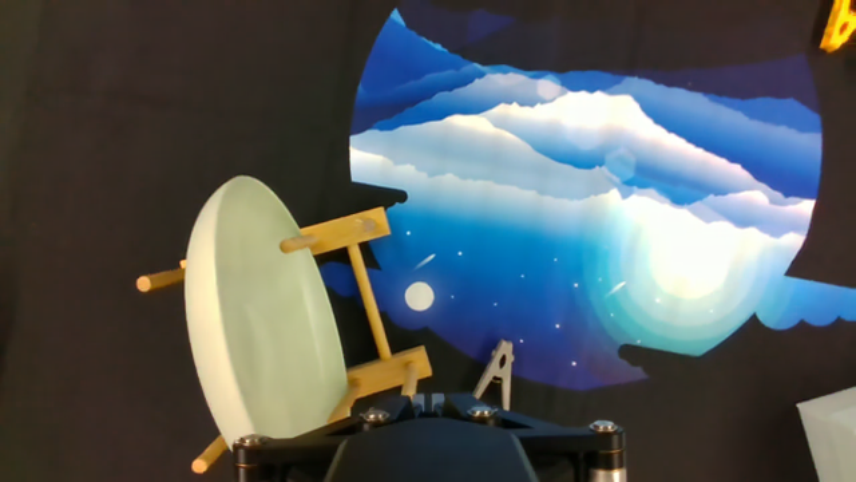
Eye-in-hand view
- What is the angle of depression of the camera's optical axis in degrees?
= 89
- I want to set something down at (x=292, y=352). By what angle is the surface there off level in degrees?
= 74
